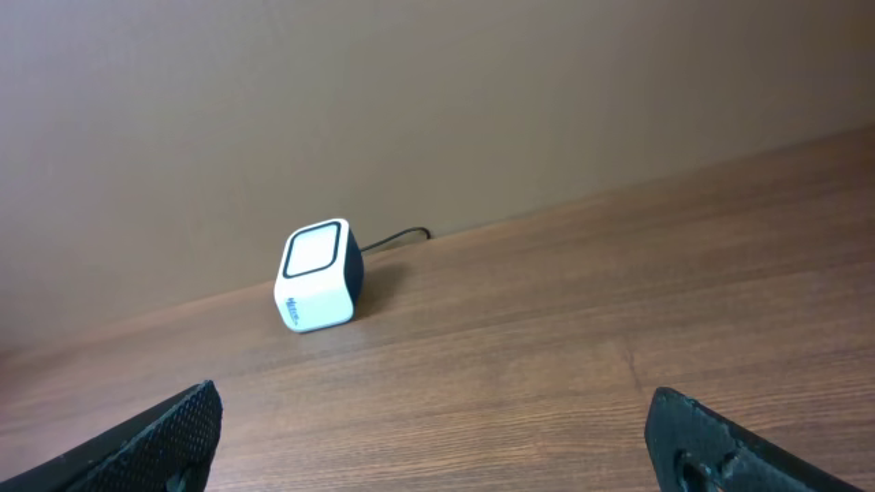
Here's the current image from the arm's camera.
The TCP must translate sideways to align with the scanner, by 13.1 cm to the left.
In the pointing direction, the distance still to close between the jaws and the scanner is 36.6 cm.
